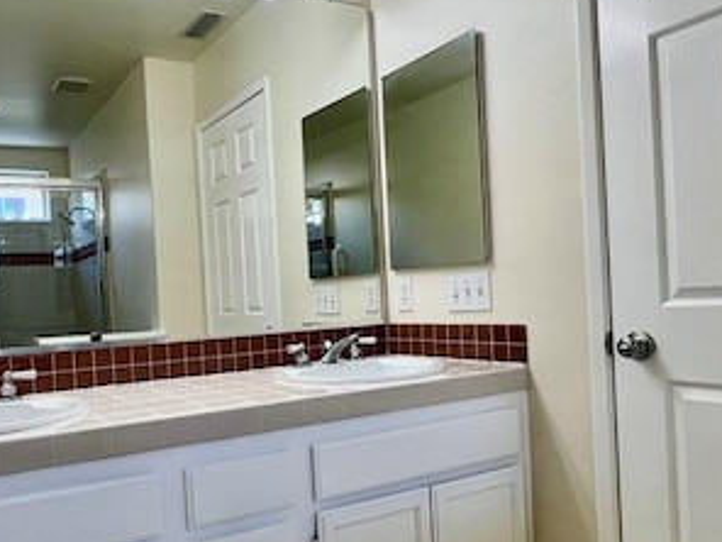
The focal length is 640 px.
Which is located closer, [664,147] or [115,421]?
[115,421]

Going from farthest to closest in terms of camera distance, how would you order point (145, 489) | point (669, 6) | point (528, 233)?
point (528, 233) > point (669, 6) > point (145, 489)

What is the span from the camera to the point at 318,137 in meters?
2.30

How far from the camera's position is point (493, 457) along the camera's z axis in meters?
1.83

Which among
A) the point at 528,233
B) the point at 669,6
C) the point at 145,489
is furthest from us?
the point at 528,233

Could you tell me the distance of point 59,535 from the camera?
1075mm

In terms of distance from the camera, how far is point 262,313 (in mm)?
2100

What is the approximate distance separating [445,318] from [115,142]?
117 centimetres

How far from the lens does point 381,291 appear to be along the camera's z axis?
2.36 m

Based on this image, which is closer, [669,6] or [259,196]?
[669,6]

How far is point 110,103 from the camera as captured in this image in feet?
6.02

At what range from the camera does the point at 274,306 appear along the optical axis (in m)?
2.14

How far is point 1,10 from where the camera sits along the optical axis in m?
1.66

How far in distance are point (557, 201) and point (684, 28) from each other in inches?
18.0

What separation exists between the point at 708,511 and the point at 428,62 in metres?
1.46

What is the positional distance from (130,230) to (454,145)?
1033mm

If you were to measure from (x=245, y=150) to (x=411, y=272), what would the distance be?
0.70 meters

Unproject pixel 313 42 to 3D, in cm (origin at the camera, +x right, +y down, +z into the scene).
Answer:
(-19, -78, 230)

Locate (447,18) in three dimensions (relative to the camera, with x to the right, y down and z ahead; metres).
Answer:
(0.23, -0.78, 2.16)

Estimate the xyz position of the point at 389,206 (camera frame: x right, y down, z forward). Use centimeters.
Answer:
(7, -22, 237)

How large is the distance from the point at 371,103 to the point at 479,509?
142 centimetres

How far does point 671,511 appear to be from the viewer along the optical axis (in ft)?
5.35
